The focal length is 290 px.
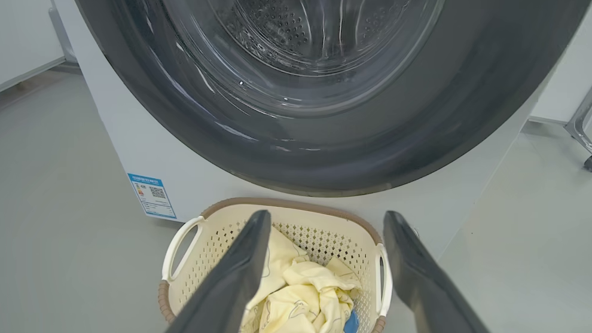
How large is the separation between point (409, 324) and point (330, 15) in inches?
18.90

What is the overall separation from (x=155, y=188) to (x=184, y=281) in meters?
0.202

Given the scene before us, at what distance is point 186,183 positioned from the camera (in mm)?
520

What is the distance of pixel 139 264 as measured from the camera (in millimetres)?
555

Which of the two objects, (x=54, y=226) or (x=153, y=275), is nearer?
(x=153, y=275)

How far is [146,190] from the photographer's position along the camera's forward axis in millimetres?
555

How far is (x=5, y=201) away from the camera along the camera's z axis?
67.4 centimetres

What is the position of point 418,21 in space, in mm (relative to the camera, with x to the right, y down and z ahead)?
(121, -144, 285)

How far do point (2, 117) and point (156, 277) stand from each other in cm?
86.1

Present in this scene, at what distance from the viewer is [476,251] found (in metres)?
0.582

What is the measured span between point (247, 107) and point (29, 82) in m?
1.237

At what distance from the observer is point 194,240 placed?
44.7 centimetres

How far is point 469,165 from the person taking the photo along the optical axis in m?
0.372

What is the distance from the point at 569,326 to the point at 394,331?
32.7 cm

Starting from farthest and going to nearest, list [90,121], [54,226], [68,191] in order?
[90,121] → [68,191] → [54,226]

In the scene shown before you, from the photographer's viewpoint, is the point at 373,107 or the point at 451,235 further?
the point at 451,235

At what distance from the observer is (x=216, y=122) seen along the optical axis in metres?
0.392

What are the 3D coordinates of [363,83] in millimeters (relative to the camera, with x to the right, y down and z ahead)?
(79, -98, 345)

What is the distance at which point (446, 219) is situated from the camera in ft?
1.442

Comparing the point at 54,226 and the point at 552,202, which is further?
the point at 552,202

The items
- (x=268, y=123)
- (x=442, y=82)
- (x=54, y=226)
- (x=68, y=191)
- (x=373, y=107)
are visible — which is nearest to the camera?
(x=442, y=82)

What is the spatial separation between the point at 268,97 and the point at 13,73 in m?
1.044

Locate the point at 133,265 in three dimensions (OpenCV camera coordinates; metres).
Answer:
(-0.293, 0.180, 0.553)
